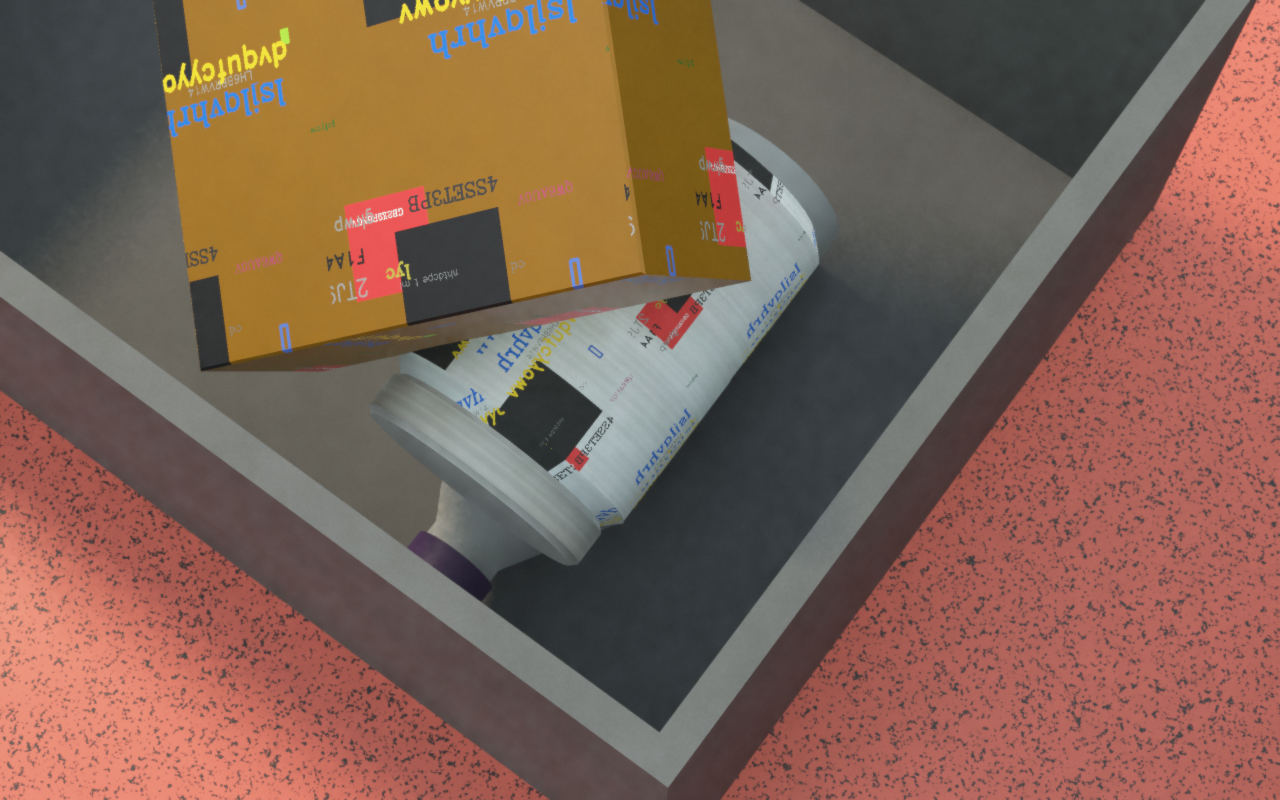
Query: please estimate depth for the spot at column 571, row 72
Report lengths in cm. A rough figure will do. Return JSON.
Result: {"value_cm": 63}
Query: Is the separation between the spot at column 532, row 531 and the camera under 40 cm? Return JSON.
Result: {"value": false}
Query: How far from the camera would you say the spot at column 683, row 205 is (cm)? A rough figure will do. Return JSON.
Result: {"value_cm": 64}
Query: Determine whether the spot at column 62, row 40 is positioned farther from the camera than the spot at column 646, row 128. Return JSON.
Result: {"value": true}
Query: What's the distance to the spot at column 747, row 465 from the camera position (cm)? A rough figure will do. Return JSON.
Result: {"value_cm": 85}
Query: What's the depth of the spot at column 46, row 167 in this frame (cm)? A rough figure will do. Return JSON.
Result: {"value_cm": 89}
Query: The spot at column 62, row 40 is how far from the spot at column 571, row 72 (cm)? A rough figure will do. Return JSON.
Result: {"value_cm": 34}
